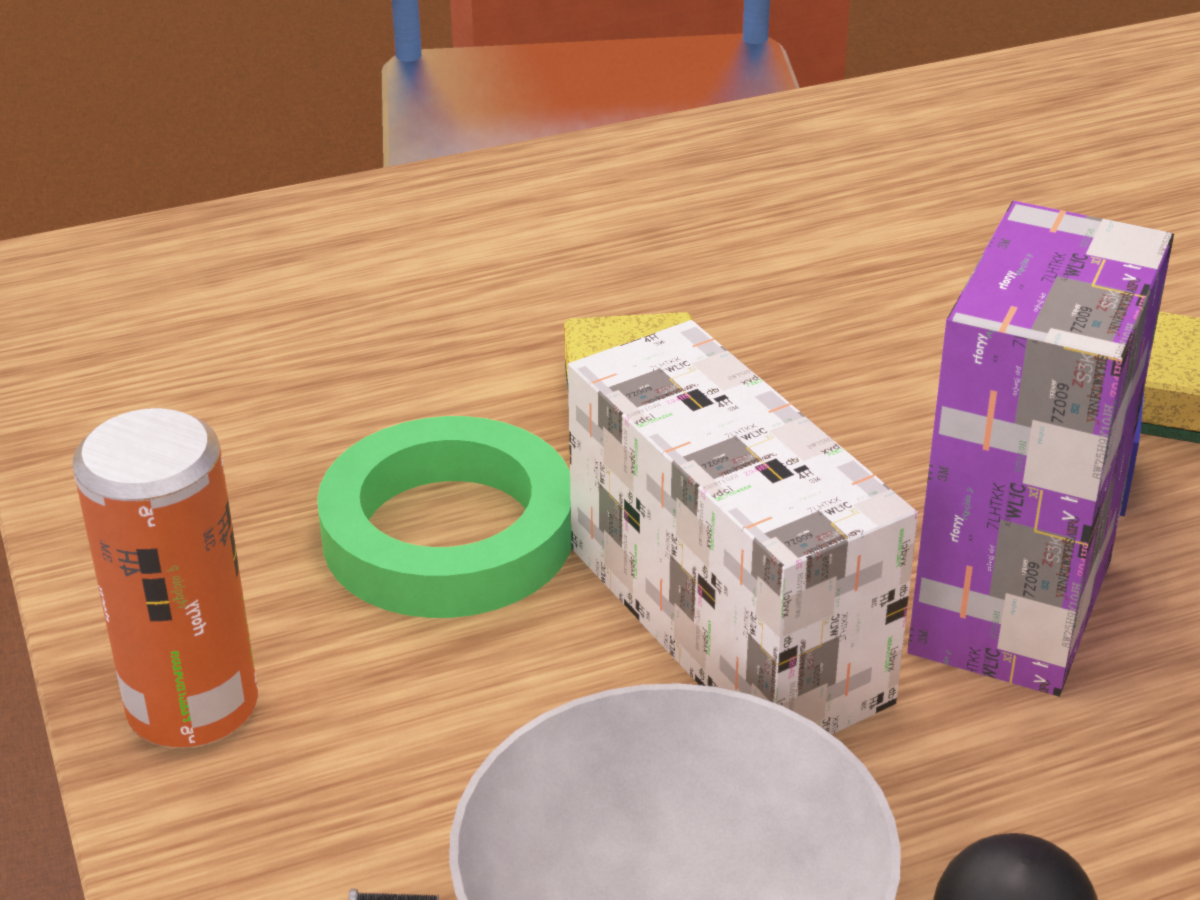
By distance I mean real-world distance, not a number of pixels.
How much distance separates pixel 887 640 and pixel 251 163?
7.465 feet

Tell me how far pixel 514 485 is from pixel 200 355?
0.20 m

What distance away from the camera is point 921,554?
0.79 m

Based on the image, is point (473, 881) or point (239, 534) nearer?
point (473, 881)

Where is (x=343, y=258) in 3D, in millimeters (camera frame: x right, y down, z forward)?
(-139, -104, 1079)

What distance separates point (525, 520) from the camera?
2.827 ft

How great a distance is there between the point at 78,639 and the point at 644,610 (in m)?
0.24

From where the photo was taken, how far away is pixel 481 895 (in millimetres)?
689

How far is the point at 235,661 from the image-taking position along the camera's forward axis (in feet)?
2.54

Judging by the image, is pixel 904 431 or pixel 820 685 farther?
pixel 904 431

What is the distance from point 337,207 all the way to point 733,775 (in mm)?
497

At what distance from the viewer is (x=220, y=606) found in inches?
29.60

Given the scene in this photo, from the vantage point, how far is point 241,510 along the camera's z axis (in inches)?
35.70

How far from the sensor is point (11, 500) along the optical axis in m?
0.91

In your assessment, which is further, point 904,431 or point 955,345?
point 904,431

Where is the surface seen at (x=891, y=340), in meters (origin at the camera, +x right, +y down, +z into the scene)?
(0.148, -0.056, 1.012)

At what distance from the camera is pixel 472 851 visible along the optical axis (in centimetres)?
69.9
